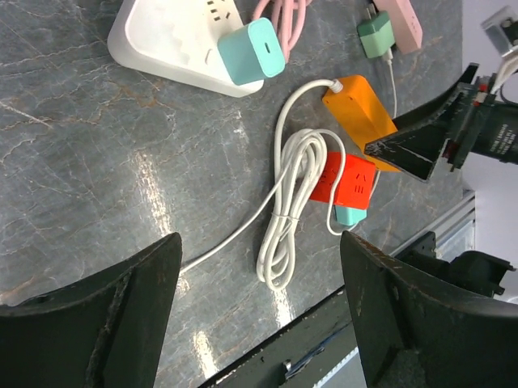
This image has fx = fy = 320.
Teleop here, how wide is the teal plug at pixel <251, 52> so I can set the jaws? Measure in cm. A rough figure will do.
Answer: About 5 cm
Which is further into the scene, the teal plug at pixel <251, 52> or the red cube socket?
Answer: The red cube socket
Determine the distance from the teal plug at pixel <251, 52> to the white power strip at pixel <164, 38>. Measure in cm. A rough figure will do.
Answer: About 6 cm
